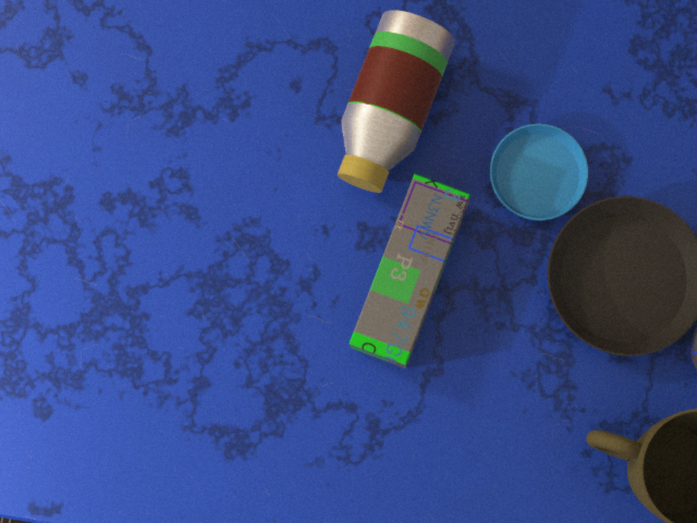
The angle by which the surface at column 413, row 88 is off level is 31°.
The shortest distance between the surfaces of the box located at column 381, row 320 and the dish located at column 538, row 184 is 0.017m.
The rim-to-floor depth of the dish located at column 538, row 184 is 0.010m.
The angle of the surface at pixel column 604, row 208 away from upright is 29°.
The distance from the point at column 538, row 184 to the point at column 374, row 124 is 0.119m.
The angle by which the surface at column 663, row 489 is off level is 0°.
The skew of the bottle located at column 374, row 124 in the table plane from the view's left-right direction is 69°.
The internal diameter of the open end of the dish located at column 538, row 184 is 0.061m.
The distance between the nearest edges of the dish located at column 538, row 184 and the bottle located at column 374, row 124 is 0.049m.
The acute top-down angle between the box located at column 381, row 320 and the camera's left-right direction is 69°.
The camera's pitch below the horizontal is 81°.
